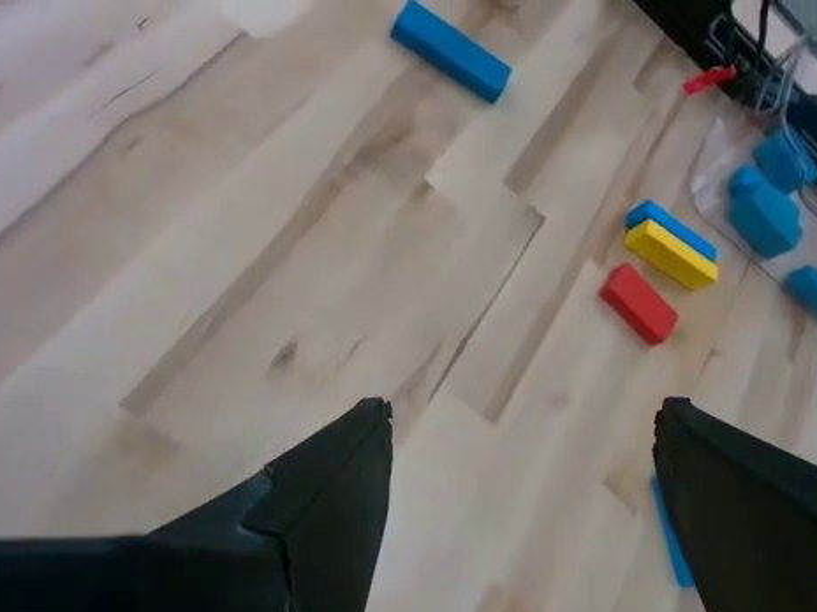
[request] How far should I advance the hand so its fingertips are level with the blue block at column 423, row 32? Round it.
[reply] Projected onto the approach axis, the distance from the fingertips to the blue block at column 423, row 32 comes to 35 cm.
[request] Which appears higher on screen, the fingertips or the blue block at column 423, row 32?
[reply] The blue block at column 423, row 32 is higher in the photo.
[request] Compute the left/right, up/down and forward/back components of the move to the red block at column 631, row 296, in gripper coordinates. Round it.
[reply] The hand-frame displacement from the fingertips to the red block at column 631, row 296 is 11 cm to the right, 7 cm down and 31 cm forward.
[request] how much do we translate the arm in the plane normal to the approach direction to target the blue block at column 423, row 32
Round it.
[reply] Along its own axes, the gripper should go toward the blue block at column 423, row 32 by 5 cm to the left and 11 cm up.
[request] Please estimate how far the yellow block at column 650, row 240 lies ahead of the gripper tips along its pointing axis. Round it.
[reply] The yellow block at column 650, row 240 lies ahead of the gripper tips, along the gripper axis, by 34 cm.
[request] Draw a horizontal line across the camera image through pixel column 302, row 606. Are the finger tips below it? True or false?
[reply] False.
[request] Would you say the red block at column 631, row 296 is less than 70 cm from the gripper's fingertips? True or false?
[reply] true
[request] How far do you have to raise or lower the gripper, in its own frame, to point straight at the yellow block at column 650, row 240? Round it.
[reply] The TCP, moving up or down in the gripper's frame to center on the yellow block at column 650, row 240, needs to go 4 cm down.
